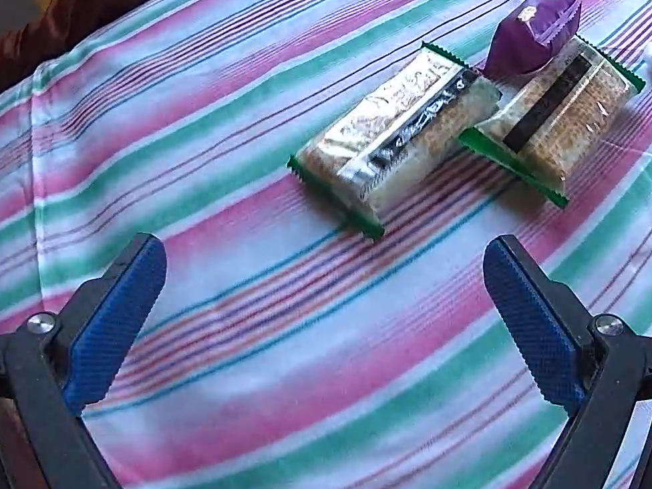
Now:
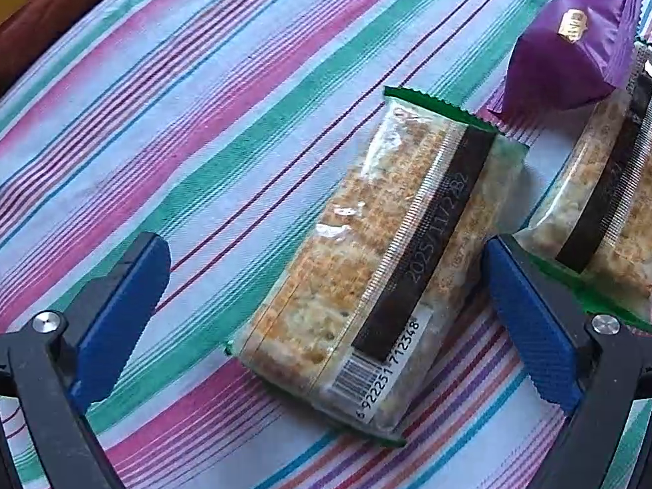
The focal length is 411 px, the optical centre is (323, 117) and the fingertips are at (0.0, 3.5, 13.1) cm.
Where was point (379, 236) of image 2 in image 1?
[398, 109]
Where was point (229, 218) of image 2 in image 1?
[304, 97]
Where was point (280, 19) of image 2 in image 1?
out of view
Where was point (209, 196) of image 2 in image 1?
[293, 85]
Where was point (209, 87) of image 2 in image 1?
[302, 26]
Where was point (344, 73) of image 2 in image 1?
[391, 33]
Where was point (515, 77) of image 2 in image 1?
[495, 49]
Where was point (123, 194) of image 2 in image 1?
[234, 77]
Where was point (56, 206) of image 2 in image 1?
[178, 80]
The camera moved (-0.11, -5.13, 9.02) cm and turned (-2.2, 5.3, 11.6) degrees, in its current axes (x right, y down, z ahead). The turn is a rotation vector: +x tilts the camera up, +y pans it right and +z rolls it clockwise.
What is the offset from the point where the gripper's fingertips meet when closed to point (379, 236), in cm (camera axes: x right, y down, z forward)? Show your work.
In image 1: (398, 109)
Lens distortion: small
Without the rotation = (398, 109) rotated by (2.2, -5.3, -11.6) degrees = (355, 83)
Disparity in y = 83 - 236 = -153 px
Pixels from centre = 83 - 117 = -34 px
Depth = (focal length * move down - pixels from centre * move ahead) / disparity = (411 * (-5.13) - (-34) * 9.02) / (-153) = (-2108.43 - (-306.68)) / (-153) = -1801.75 / (-153) = 11.8 cm
Right of the camera = (x - centre x) * depth / focal length = (379 - 323) * 11.8 / 411 = 1.6 cm
Down from the camera = (y - centre y) * depth / focal length = (236 - 117) * 11.8 / 411 = 3.4 cm
From the fingertips = (right, down, depth) - fingertips = (1.6, 3.4, 11.8) - (0.0, 3.5, 13.1) = (1.6, -0.1, -1.3) cm
Would closing now pinch that exact spot? yes
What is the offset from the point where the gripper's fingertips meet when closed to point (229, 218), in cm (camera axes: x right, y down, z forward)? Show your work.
In image 1: (304, 97)
Lens distortion: small
Without the rotation = (304, 97) rotated by (2.2, -5.3, -11.6) degrees = (260, 89)
Disparity in y = 89 - 218 = -129 px
Pixels from centre = 89 - 117 = -28 px
Depth = (focal length * move down - pixels from centre * move ahead) / disparity = (411 * (-5.13) - (-28) * 9.02) / (-129) = (-2108.43 - (-252.56)) / (-129) = -1855.87 / (-129) = 14.4 cm
Right of the camera: about -3.4 cm
Down from the camera: about 3.7 cm
From the fingertips = (right, down, depth) - fingertips = (-3.4, 3.7, 14.4) - (0.0, 3.5, 13.1) = (-3.4, 0.2, 1.3) cm
Would closing now pinch that exact spot? maybe
